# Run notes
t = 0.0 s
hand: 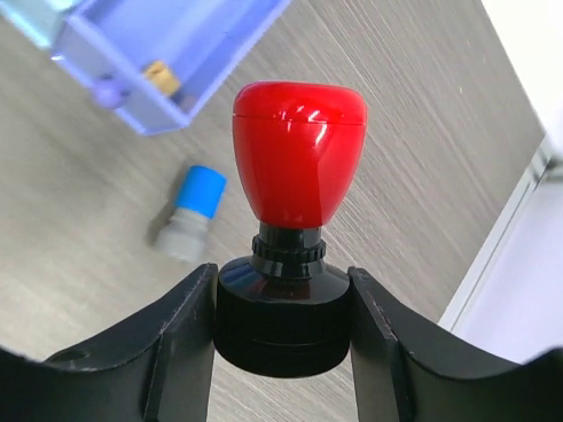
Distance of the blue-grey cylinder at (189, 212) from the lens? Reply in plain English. Somewhere near 29.9 cm.
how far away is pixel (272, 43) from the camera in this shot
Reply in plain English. Pixel (272, 43) sits about 35.4 cm away.
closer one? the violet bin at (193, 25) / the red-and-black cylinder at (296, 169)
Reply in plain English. The red-and-black cylinder sits closer.
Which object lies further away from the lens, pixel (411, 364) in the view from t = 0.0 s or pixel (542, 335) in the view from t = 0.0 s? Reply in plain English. Pixel (542, 335) in the view from t = 0.0 s is the more distant one.
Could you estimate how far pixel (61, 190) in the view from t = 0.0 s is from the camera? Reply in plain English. That's 28.1 cm.
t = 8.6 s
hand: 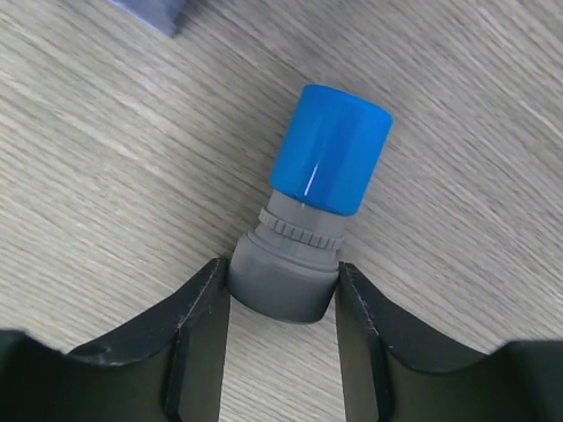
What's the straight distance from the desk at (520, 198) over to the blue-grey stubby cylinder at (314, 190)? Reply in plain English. Roughly 8.5 cm in a straight line.
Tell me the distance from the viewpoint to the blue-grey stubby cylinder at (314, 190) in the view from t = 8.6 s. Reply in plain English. Estimated at 11.9 cm.
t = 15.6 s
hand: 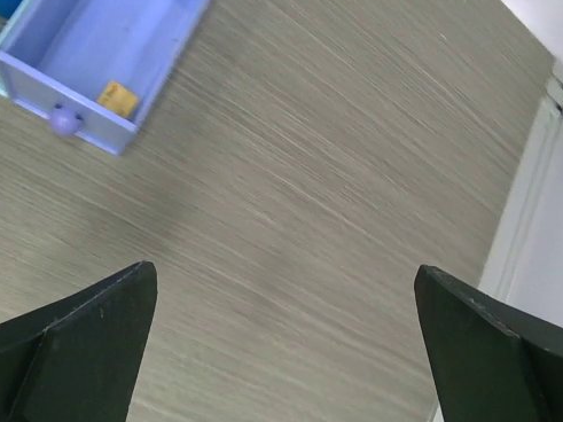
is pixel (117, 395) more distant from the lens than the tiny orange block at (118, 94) No
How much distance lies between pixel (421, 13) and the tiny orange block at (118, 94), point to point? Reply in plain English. About 31.1 cm, straight-line.
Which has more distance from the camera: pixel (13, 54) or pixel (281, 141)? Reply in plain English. The farther one is pixel (281, 141).
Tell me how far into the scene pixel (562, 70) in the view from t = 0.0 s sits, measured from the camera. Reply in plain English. It's about 51.2 cm away.
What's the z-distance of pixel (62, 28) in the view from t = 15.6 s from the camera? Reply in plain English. I'd estimate 30.3 cm.
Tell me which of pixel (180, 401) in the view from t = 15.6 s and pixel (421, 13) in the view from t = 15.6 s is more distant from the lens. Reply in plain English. I'd go with pixel (421, 13) in the view from t = 15.6 s.
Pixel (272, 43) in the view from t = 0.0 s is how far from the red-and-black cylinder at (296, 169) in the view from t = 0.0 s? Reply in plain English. Roughly 27.3 cm in a straight line.
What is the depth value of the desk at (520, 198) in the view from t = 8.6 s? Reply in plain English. 15.7 cm.
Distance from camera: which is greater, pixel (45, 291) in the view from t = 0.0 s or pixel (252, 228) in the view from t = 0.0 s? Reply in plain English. Pixel (252, 228) in the view from t = 0.0 s is more distant.
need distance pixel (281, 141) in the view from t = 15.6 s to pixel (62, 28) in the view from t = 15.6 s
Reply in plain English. Somewhere around 17.4 cm.
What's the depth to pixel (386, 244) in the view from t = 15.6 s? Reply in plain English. Roughly 40.5 cm.
